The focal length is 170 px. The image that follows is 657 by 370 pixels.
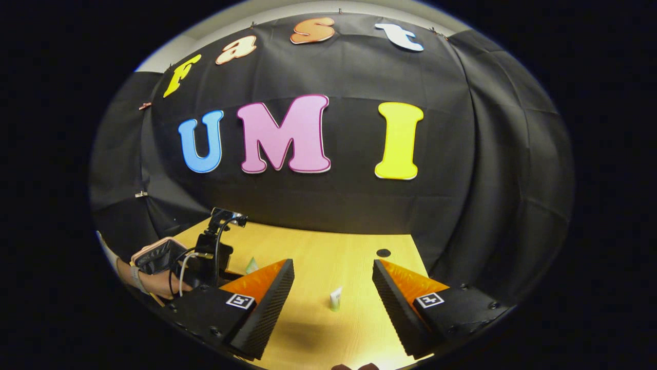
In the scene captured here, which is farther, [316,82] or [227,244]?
[227,244]

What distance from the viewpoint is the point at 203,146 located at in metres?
0.583

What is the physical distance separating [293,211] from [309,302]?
0.422 meters

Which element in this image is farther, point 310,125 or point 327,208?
point 327,208

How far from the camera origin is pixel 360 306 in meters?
0.332

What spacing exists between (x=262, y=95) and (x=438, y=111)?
0.670m

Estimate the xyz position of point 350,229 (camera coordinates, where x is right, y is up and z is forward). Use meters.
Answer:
(0.092, -0.196, 0.684)

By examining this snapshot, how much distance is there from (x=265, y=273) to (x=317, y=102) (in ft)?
1.857

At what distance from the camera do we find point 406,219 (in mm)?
629

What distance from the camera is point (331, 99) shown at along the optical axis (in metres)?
0.488

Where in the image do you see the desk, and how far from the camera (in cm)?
(318, 257), 55.5 cm

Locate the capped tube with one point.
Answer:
(336,298)

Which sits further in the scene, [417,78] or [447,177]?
[447,177]

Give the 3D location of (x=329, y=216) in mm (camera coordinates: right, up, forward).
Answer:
(1, -124, 665)

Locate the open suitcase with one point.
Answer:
(156, 254)

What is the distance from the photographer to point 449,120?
452 mm

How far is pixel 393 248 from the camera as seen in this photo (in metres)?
0.589

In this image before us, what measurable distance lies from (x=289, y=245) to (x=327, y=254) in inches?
6.46

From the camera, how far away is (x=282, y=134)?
54.7 centimetres

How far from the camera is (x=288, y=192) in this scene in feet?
2.100
